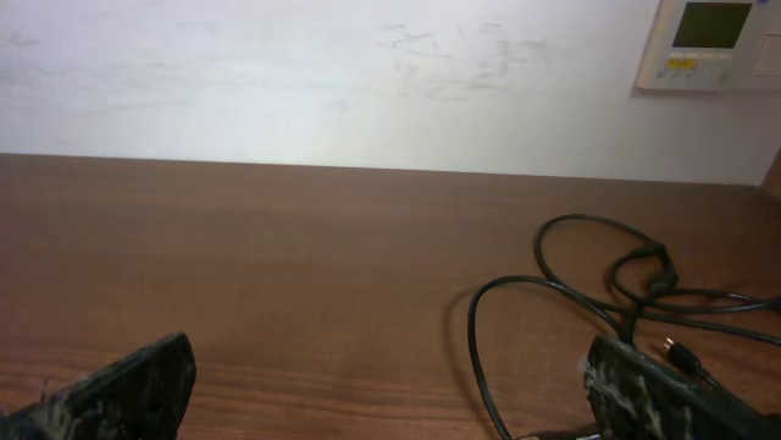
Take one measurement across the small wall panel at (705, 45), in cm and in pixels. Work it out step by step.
Real span ≈ 14.1 cm
Edges: (647, 45), (755, 45)
Span in pixels = 755 − 647 = 108 px
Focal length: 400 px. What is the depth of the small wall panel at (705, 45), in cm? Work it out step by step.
Depth = focal length × real span / span in pixels = 400 × 14.1 / 108 = 52.2 cm
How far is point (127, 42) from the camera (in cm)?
56.2
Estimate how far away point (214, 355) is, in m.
0.308
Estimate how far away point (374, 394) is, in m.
0.281
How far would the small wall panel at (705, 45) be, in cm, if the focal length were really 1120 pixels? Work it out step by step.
Depth = focal length × real span / span in pixels = 1120 × 14.1 / 108 = 146.2 cm
